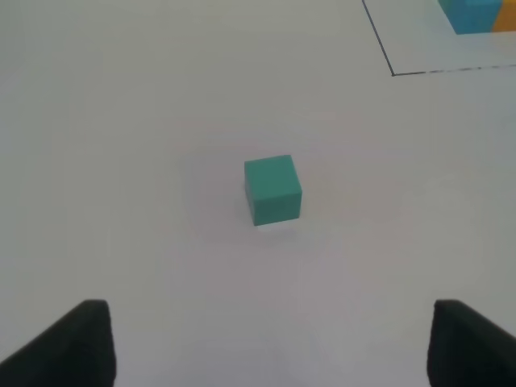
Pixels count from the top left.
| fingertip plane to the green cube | 0.250 m |
